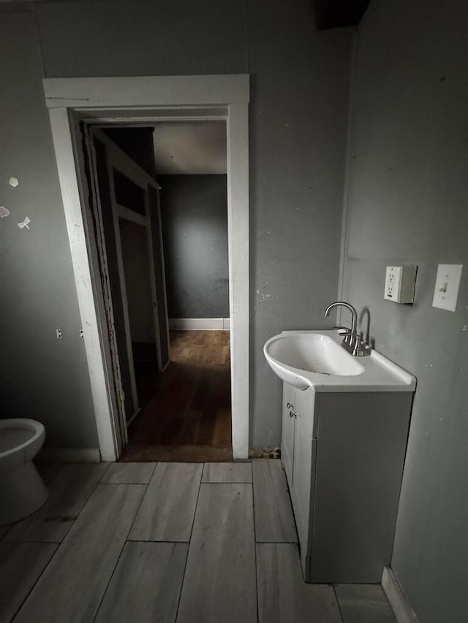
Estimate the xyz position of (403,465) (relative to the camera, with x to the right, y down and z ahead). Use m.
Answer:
(0.62, 0.57, 0.88)

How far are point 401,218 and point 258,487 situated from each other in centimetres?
155

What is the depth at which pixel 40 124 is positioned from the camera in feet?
4.08

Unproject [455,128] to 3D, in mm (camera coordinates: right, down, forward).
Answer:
(609, -502, 655)

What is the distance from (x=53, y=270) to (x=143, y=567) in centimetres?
155

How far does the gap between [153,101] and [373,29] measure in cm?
102

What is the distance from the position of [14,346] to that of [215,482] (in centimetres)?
149

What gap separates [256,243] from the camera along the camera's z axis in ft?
4.42

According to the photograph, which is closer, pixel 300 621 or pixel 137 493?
pixel 300 621

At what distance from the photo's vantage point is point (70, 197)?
130 cm

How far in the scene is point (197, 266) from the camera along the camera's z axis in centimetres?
462

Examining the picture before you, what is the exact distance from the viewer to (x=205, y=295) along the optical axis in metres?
4.75

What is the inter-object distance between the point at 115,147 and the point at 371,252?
6.38ft

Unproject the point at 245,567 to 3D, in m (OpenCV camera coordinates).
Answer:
(0.05, 1.11, 1.03)

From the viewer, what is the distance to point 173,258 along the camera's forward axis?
4.59 meters

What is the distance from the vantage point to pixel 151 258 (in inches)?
107

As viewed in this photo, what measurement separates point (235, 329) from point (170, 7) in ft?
5.31

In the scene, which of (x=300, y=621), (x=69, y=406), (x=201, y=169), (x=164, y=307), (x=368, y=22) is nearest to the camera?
(x=300, y=621)

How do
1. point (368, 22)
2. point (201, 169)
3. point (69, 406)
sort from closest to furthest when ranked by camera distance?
1. point (368, 22)
2. point (69, 406)
3. point (201, 169)

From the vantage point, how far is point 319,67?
118 centimetres

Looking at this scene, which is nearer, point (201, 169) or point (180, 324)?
point (201, 169)

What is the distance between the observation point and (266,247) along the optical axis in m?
1.35

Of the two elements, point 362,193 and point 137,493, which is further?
point 137,493
